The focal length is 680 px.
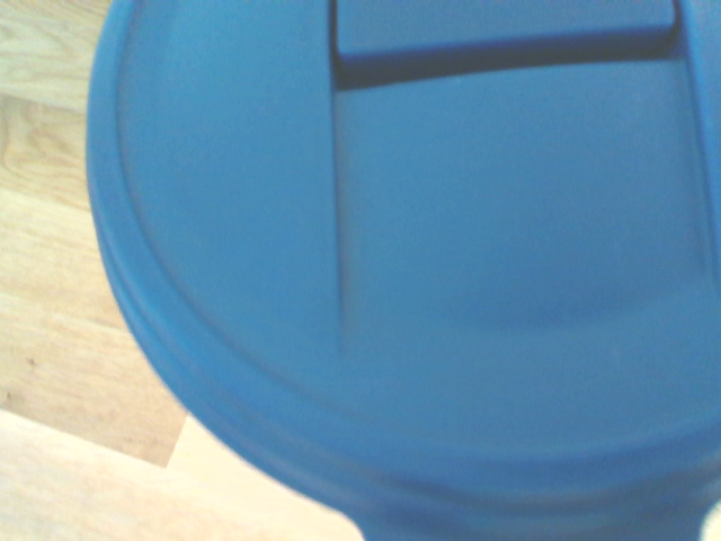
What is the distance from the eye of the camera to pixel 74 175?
343mm

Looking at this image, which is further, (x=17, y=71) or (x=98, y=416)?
(x=17, y=71)

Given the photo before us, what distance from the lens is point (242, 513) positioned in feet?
0.940

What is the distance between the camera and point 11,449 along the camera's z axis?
11.97 inches

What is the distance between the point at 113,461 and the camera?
29.8 cm

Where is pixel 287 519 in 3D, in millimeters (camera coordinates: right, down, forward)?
(-31, 105, 284)

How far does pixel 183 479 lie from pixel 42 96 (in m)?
0.212

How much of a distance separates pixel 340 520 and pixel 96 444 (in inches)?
4.41

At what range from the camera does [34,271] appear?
12.95 inches

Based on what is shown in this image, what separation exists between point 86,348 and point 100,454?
0.048 metres

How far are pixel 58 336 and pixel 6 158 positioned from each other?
0.102 meters

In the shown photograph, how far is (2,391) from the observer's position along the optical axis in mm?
312

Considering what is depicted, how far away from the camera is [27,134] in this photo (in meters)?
0.354

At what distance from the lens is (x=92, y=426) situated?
0.303 metres

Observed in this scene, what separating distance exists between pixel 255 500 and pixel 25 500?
0.101 metres

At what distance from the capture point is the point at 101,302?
0.320 m

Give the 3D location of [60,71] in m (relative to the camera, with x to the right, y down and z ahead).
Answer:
(-0.159, -0.102, 0.364)

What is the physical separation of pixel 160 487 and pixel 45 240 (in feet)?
0.434

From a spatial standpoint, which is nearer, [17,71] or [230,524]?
[230,524]

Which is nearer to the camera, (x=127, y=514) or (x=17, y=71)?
(x=127, y=514)

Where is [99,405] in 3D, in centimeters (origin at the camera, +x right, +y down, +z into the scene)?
(-11.6, 6.3, 30.6)
